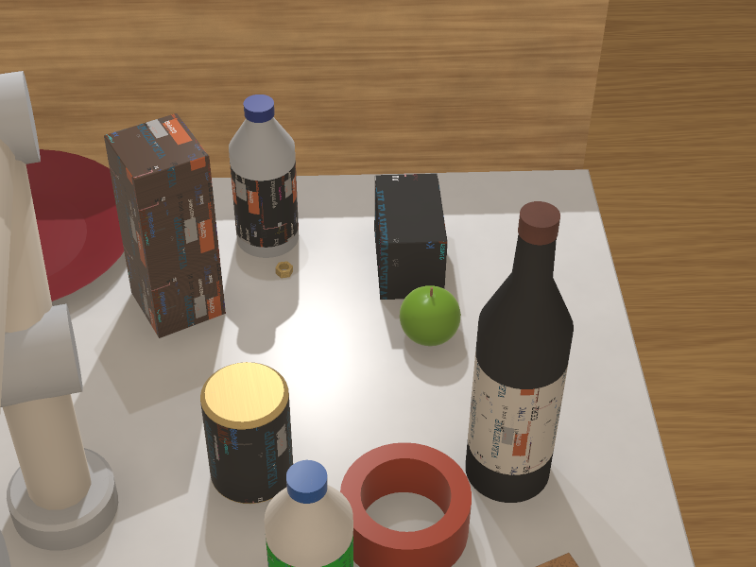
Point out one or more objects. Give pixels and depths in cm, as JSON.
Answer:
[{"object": "can", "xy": [248, 431], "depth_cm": 103.0}]

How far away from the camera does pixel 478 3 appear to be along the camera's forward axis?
136.4cm

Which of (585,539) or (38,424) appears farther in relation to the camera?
(585,539)

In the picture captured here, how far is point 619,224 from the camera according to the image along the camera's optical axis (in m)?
2.777

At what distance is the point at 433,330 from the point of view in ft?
3.959

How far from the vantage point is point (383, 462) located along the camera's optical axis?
107.6cm

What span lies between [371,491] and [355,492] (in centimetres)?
4.1

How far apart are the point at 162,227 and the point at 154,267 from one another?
47 mm

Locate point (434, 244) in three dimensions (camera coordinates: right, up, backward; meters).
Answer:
(0.055, 0.039, -1.239)

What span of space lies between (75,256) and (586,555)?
2.024ft

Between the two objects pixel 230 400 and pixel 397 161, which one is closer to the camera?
pixel 230 400

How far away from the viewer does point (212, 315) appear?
1.263m

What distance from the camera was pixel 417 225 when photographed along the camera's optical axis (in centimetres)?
125.5

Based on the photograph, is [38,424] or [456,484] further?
[456,484]

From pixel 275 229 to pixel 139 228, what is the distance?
0.628 ft

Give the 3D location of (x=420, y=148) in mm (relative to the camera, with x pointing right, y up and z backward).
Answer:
(50, 160, -1497)

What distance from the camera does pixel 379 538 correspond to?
1020 millimetres

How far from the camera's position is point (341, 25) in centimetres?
137.6
